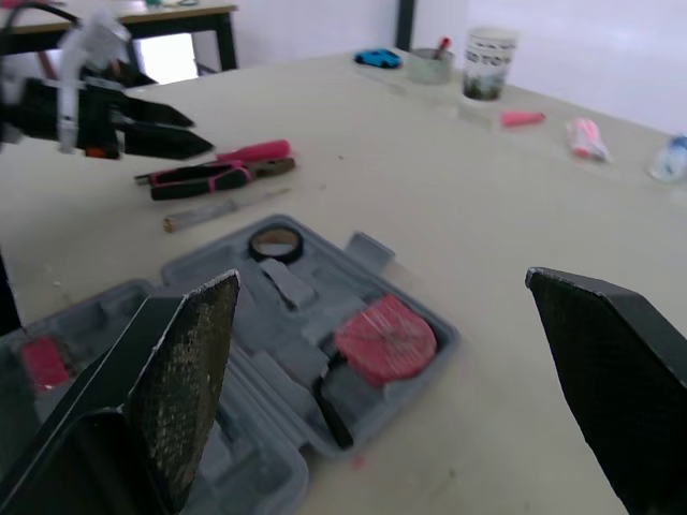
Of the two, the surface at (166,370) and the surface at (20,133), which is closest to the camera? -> surface at (166,370)
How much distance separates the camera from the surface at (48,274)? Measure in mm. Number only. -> 337
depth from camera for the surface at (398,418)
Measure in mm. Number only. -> 248
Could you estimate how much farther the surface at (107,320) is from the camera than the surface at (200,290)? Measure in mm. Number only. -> 212
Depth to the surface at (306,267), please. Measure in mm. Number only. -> 341
